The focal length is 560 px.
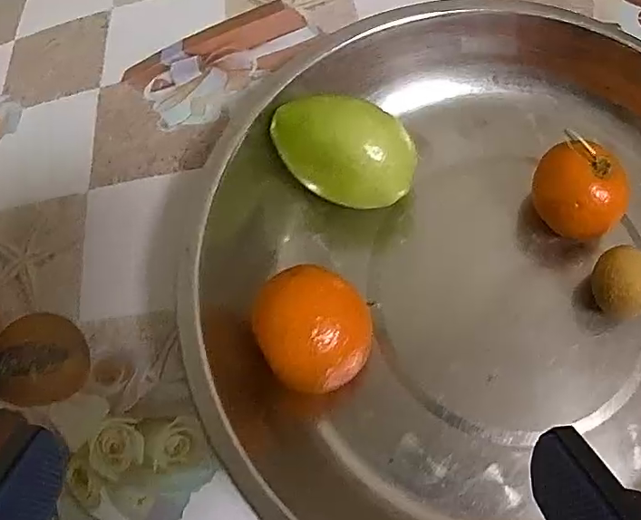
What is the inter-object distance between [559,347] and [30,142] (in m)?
0.257

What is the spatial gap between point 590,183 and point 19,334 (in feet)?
0.753

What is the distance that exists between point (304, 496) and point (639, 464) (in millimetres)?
119

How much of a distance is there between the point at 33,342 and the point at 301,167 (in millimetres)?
130

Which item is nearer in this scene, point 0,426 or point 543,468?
point 543,468

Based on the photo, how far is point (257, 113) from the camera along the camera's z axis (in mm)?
200

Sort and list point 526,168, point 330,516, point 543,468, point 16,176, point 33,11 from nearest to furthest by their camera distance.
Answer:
point 543,468, point 330,516, point 526,168, point 16,176, point 33,11

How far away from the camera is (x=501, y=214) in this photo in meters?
0.208

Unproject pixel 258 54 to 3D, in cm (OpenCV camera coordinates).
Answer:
(-2.9, -9.9, 25.5)

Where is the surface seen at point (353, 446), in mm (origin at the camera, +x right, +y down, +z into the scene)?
(11, 62, 178)

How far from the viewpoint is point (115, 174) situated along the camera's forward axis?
23.5 cm

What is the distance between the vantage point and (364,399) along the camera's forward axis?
0.605 feet

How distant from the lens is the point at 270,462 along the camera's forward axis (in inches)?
6.15

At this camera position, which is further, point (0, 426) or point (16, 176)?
point (16, 176)

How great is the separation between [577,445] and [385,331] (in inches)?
4.12

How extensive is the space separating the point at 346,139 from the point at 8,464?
0.145m

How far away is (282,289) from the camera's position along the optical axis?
16.8cm

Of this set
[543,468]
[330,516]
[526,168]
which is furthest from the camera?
[526,168]

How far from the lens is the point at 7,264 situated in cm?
22.3

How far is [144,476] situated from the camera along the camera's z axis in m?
0.180

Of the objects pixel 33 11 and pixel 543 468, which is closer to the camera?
pixel 543 468

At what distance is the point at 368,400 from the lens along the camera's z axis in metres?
0.184

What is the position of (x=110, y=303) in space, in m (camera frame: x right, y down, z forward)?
(-0.084, 0.017, 0.210)
